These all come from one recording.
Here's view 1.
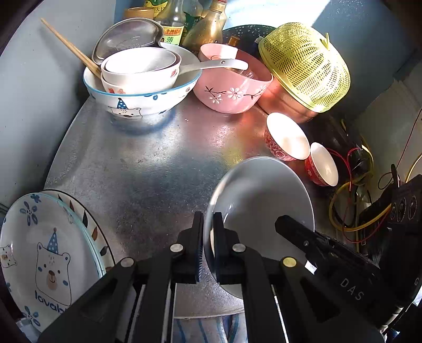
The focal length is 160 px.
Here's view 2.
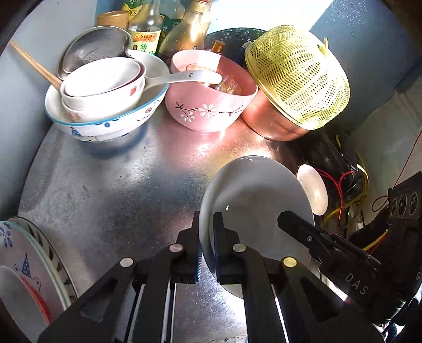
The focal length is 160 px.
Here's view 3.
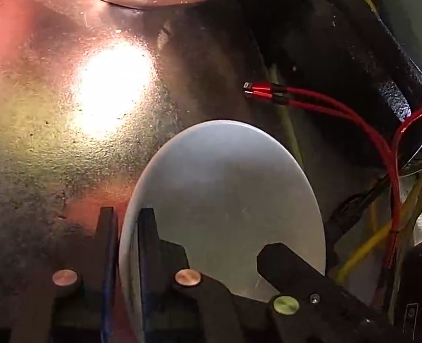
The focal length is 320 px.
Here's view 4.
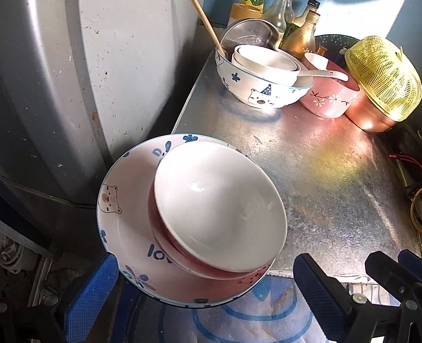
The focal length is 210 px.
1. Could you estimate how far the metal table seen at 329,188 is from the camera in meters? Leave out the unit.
0.320
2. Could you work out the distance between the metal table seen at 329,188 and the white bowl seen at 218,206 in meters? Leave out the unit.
0.239
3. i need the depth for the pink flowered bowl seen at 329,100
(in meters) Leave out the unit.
0.383
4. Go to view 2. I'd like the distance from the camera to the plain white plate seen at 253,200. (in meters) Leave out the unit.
0.147
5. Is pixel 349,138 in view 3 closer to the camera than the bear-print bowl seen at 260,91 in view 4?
yes
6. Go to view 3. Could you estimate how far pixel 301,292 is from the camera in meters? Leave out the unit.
0.133
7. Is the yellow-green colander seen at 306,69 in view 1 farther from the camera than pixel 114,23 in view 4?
yes
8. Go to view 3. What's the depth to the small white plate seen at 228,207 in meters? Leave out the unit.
0.152
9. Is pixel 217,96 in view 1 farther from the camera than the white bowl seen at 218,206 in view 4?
yes
